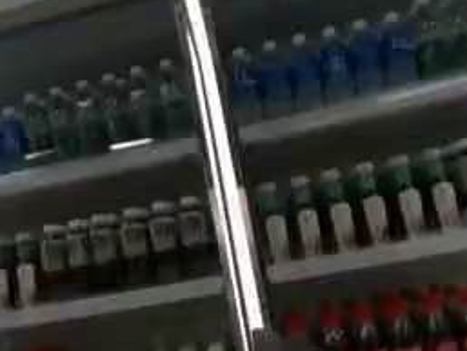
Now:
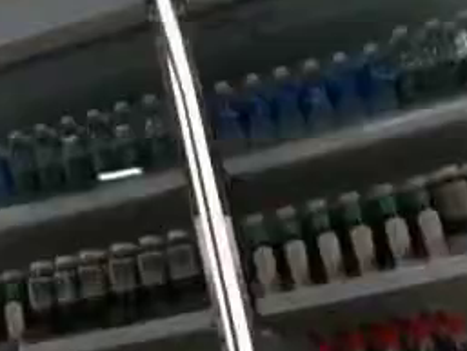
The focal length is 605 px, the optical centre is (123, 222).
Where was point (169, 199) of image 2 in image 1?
[184, 165]
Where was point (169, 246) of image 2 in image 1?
[181, 212]
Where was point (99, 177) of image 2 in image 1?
[112, 144]
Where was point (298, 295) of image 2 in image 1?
[309, 264]
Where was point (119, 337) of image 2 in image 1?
[129, 301]
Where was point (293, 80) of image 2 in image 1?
[312, 48]
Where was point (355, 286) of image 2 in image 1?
[366, 256]
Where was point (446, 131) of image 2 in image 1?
[465, 103]
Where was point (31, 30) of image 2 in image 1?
out of view
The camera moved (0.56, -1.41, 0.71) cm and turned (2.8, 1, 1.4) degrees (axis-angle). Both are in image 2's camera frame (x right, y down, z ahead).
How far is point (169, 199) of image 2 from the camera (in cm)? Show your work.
In image 1: (184, 165)
Lens distortion: small
Without the rotation = (184, 165) rotated by (-2.8, -1, -1.4) degrees = (172, 193)
Disparity in y = 193 - 199 = -6 px, too small to triangulate
Depth ≈ 155.5 cm
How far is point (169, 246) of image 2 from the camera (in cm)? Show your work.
In image 1: (181, 212)
Lens distortion: small
Without the rotation = (181, 212) rotated by (-2.8, -1, -1.4) degrees = (170, 240)
Disparity in y = 240 - 246 = -6 px, too small to triangulate
Depth ≈ 145.9 cm
